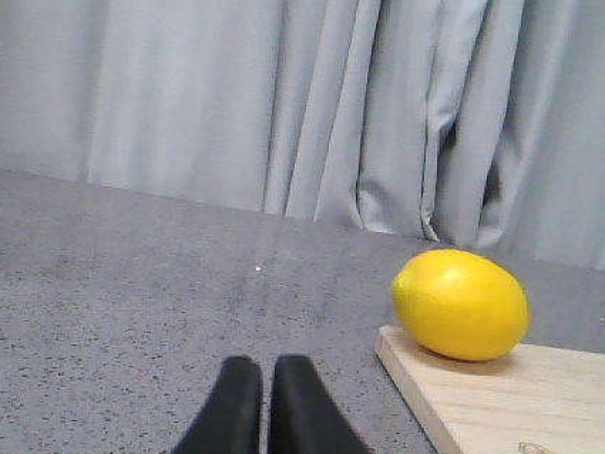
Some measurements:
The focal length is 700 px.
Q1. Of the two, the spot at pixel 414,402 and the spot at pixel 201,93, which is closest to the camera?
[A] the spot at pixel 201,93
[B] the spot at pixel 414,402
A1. [B]

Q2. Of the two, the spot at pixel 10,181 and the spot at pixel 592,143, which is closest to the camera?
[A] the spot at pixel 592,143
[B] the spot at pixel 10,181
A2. [B]

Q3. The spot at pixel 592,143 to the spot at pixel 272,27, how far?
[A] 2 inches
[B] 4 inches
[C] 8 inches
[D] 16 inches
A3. [D]

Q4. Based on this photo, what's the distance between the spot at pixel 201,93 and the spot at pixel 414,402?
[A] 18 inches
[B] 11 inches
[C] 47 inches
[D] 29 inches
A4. [A]

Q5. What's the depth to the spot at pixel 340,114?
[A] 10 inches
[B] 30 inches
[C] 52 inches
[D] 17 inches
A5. [B]

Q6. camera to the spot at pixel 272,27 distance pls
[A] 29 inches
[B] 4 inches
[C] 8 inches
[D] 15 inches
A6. [A]

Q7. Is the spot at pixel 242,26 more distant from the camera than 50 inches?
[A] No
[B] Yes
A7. [A]

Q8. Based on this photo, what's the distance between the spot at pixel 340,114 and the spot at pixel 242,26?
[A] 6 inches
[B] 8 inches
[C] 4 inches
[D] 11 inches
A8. [A]

